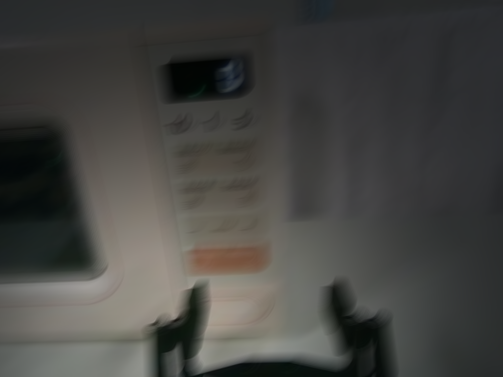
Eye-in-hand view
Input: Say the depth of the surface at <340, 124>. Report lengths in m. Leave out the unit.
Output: 0.531
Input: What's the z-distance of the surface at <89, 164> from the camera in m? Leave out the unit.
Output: 0.217
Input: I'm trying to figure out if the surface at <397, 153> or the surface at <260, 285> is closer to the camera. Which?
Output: surface at <260, 285>
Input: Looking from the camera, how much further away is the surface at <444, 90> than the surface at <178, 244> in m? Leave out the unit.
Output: 0.265
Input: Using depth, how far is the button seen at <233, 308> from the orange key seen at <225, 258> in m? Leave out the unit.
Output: 0.048
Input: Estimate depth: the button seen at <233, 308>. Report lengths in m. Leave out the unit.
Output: 0.251
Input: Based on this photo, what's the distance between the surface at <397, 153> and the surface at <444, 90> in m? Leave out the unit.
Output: 0.120
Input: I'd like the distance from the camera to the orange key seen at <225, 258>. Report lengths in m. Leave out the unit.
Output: 0.235
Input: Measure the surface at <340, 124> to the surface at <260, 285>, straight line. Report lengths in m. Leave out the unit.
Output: 0.373
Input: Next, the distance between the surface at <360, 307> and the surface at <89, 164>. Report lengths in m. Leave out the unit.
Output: 0.272
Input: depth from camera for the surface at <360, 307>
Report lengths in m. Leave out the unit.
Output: 0.303
